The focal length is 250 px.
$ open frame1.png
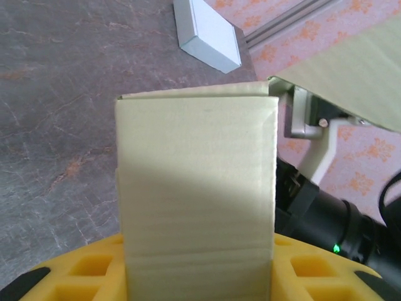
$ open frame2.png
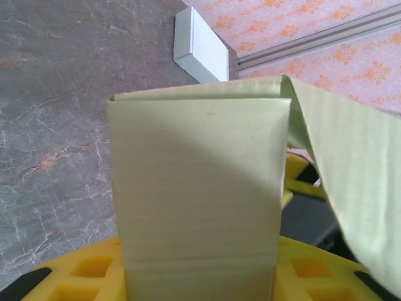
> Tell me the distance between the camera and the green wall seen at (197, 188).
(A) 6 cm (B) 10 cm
A
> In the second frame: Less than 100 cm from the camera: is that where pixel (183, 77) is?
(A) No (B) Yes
B
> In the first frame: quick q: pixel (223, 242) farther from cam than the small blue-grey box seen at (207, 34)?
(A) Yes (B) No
B
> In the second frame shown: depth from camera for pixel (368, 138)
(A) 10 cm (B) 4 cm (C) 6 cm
C
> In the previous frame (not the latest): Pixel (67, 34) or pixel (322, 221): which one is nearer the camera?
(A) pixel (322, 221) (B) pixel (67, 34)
A
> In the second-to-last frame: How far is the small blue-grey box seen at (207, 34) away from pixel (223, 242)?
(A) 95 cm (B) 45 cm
B
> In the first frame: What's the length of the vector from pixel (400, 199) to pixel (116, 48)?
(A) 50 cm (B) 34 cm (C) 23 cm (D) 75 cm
B
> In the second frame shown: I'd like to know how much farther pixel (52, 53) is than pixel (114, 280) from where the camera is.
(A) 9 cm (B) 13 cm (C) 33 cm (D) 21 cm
D
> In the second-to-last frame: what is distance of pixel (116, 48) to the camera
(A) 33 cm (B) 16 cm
A
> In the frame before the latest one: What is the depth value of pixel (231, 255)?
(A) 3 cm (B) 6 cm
B
